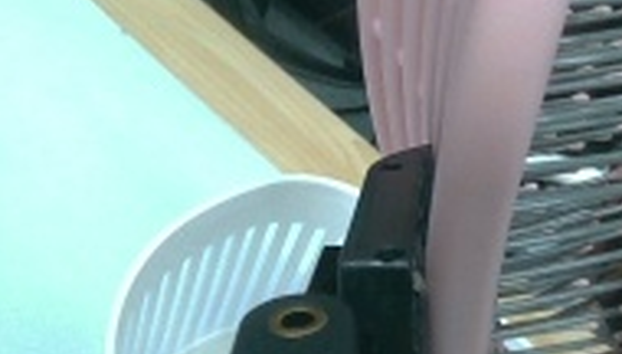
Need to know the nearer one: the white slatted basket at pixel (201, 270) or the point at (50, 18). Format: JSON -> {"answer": "white slatted basket at pixel (201, 270)"}
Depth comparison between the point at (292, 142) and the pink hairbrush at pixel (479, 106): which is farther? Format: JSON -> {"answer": "point at (292, 142)"}
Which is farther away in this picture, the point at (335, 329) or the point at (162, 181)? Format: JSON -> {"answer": "point at (162, 181)"}
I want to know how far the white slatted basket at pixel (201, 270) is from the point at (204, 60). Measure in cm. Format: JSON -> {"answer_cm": 27.3}
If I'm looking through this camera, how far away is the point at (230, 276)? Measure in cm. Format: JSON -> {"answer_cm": 23.5}
